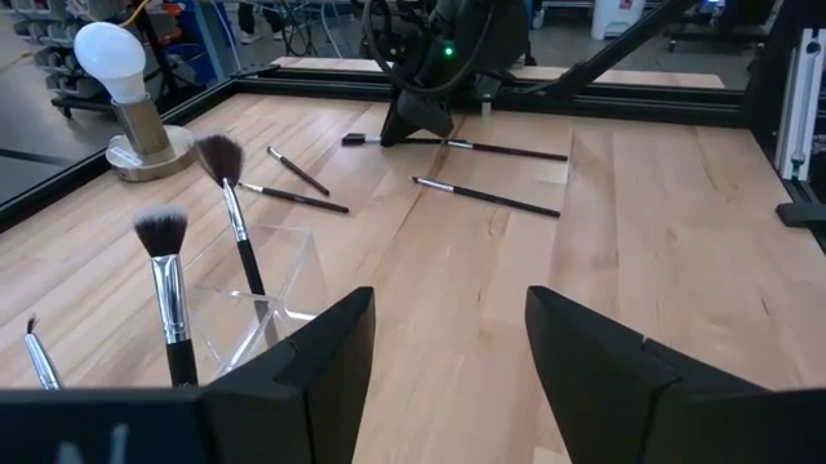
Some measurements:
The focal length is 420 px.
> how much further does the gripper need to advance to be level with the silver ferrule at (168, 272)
about 9.9 cm
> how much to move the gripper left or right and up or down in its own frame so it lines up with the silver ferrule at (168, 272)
left: 13.9 cm, then down: 3.6 cm
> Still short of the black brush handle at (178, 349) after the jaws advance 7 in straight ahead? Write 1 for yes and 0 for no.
0
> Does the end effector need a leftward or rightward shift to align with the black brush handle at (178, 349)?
left
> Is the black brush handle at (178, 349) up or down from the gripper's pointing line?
down
